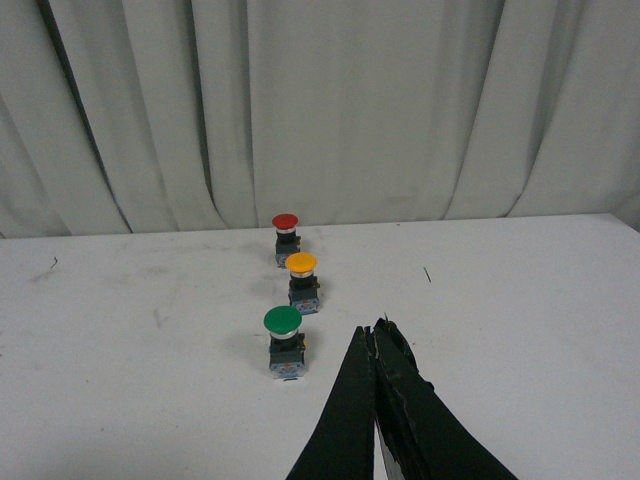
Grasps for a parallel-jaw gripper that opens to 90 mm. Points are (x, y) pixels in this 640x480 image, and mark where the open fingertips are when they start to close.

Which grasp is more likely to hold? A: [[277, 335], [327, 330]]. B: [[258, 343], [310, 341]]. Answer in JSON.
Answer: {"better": "B", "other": "finger_hits_object"}

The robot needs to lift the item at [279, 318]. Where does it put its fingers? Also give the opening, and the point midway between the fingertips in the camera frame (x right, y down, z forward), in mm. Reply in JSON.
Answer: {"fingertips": [[256, 341], [312, 336]], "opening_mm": 59, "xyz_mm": [-38, 98, 415]}

